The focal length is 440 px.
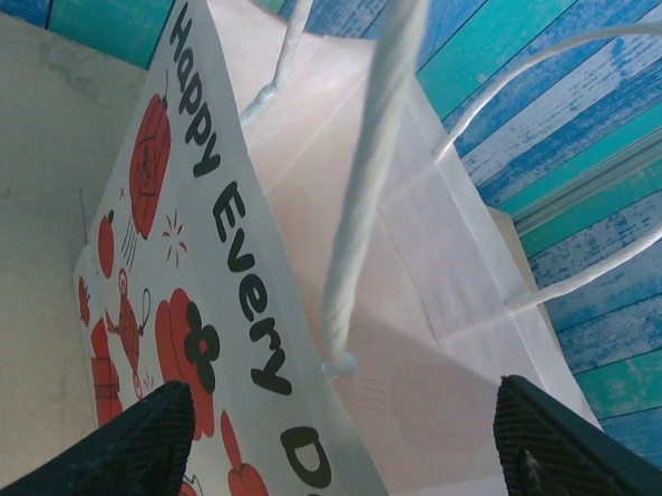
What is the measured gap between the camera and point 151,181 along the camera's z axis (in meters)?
0.184

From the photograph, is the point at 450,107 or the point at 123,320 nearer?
the point at 123,320

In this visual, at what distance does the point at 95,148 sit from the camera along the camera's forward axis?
0.390m

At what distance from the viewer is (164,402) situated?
82 millimetres

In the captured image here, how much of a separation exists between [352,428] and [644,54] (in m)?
0.702

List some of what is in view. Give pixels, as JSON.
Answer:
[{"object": "thin white cord handle", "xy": [368, 173]}]

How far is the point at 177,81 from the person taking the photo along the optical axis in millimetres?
159

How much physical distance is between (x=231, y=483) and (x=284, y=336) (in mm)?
69

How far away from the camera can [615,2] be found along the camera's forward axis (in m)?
0.501

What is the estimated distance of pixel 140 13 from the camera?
0.437 meters

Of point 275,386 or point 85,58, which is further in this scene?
point 85,58

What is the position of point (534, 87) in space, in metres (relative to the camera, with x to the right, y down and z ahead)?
(0.286, -0.226, 0.601)

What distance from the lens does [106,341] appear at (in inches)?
10.26

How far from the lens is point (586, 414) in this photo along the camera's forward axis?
0.159 m

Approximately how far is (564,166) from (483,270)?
69.8cm

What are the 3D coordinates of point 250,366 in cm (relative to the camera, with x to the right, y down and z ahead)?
(-2.4, 3.5, 12.8)

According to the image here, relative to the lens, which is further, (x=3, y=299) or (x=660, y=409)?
(x=660, y=409)

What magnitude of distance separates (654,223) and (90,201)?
82.6cm
